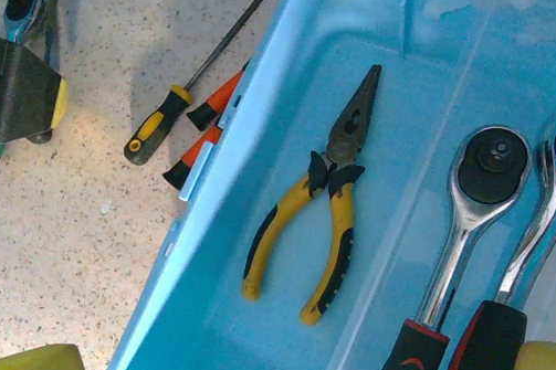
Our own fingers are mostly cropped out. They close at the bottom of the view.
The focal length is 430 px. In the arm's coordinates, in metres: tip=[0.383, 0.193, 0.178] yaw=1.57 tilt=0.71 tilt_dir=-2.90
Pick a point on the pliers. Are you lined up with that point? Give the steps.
Pliers: pixel (332, 168)
Spot straight below the gripper: (352, 327)
Offset right in the picture ~ -0.009 m
Offset up in the picture ~ 0.092 m
Picture right, in the arm's axes = (cos(yaw), sin(yaw)) = (cos(1.57), sin(1.57)) = (0.001, 1.000)
Picture up, in the arm's axes = (-sin(yaw), cos(yaw)) = (-1.000, 0.001)
Move = offset right * picture right + offset up * picture up = -0.009 * (0.001, 1.000) + 0.092 * (-1.000, 0.001) = (-0.092, -0.009) m
New position = tip + move = (0.383, 0.193) + (-0.092, -0.009) = (0.291, 0.184) m
Distance to move = sqrt((-0.092)**2 + (-0.009)**2) = 0.092 m
Lined up (within 0.02 m)? 0.092 >= 0.02, so no
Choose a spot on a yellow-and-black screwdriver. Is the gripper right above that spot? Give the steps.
Yellow-and-black screwdriver: pixel (155, 128)
Spot straight below the gripper: (352, 327)
Offset right in the picture ~ -0.126 m
Offset up in the picture ~ 0.128 m
Picture right, in the arm's axes = (cos(yaw), sin(yaw)) = (cos(1.57), sin(1.57)) = (0.001, 1.000)
Picture up, in the arm's axes = (-sin(yaw), cos(yaw)) = (-1.000, 0.001)
Move = offset right * picture right + offset up * picture up = -0.126 * (0.001, 1.000) + 0.128 * (-1.000, 0.001) = (-0.128, -0.126) m
New position = tip + move = (0.383, 0.193) + (-0.128, -0.126) = (0.255, 0.067) m
Distance to move = sqrt((-0.128)**2 + (-0.126)**2) = 0.180 m
Lined up (within 0.02 m)? 0.180 >= 0.02, so no
